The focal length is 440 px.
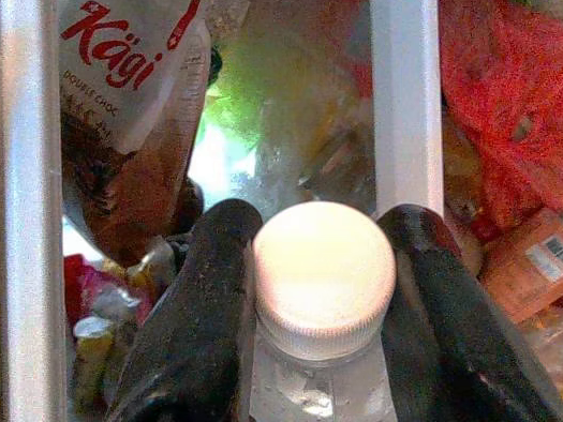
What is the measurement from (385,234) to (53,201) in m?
0.09

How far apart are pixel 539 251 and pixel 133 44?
1.048 ft

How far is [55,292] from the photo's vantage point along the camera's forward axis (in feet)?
0.40

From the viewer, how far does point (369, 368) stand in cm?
9.4

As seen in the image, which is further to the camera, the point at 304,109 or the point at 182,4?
the point at 304,109

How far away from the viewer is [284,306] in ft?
0.25

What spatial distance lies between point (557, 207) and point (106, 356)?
1.192 feet

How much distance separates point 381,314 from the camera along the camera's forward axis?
0.254ft

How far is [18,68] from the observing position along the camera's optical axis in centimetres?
11.2

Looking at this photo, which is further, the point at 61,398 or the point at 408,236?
the point at 61,398

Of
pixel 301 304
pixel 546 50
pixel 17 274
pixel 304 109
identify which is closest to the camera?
pixel 301 304

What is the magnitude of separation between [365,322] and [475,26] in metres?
0.27

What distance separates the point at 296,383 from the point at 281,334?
2.3cm

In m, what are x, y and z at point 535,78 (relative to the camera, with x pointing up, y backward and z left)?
(0.085, -0.276, -0.163)

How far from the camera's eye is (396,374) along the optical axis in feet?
0.27

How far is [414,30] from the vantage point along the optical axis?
0.21 metres

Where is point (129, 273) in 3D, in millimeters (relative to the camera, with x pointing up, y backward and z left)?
(-51, -354, 123)

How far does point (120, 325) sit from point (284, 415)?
28.3 cm

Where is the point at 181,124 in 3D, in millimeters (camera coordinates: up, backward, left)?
(60, -305, 70)

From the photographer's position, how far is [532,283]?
0.31 metres

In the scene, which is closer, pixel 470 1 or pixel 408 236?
pixel 408 236

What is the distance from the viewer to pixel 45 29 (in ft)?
0.38

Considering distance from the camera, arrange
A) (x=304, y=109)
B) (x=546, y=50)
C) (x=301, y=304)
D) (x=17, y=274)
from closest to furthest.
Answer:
(x=301, y=304) → (x=17, y=274) → (x=546, y=50) → (x=304, y=109)
